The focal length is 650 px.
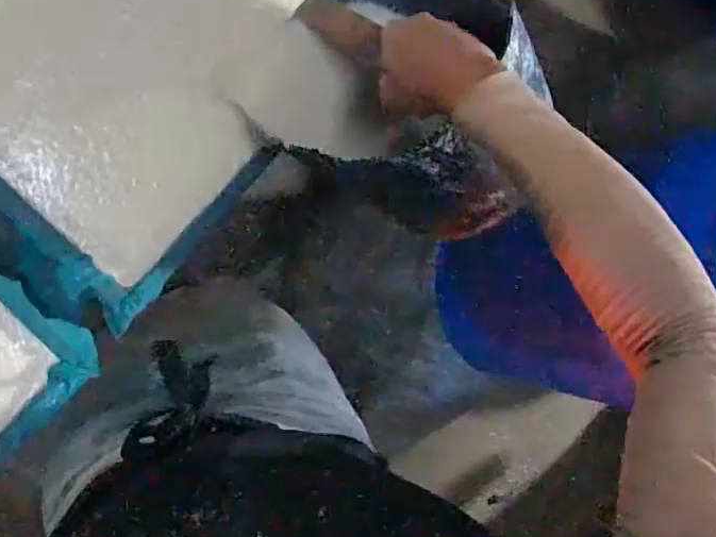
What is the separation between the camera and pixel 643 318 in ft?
1.247

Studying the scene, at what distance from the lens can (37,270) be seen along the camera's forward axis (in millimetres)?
597

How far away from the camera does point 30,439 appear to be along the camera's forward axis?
0.585 meters

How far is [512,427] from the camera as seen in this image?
5.646 feet

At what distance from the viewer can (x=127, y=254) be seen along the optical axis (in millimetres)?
632
